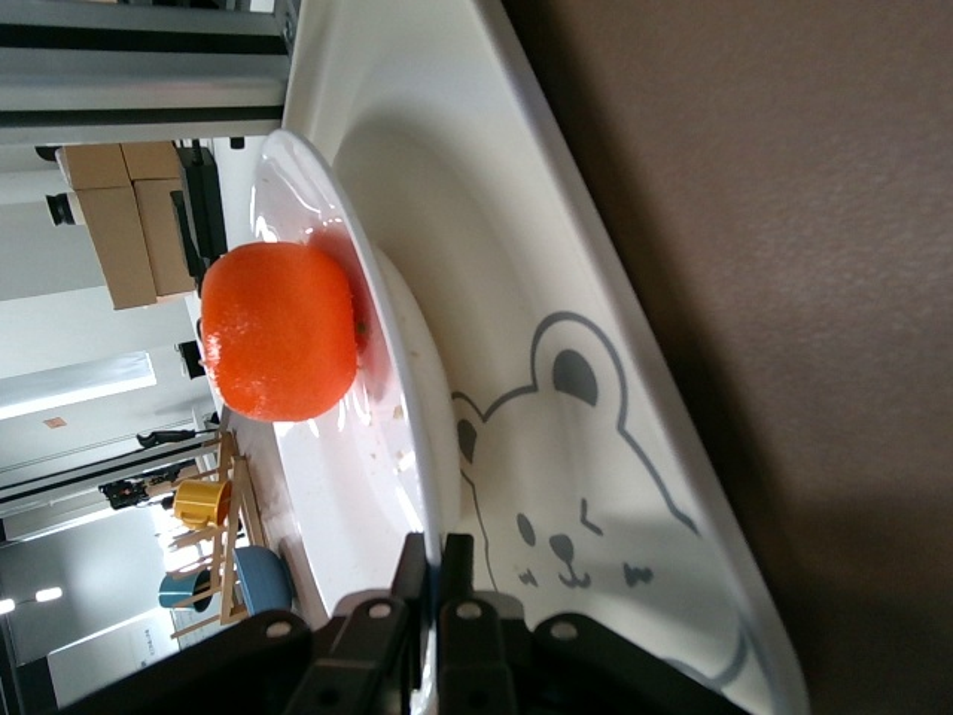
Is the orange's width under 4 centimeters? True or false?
false
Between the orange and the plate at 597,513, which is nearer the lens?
the plate
